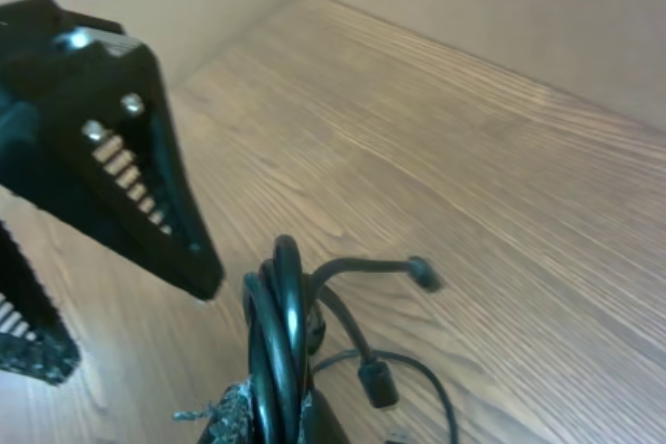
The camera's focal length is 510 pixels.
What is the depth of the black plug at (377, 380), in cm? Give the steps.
True span ~ 3.6 cm
Endpoints: (369, 362), (389, 406)
Span in pixels = sqrt((389 - 369)**2 + (406 - 362)**2) = 48 px
Depth = focal length * true span / span in pixels = 510 * 3.6 / 48 = 38.2 cm
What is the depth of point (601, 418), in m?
0.324
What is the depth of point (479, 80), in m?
0.559
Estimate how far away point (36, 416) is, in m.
0.515
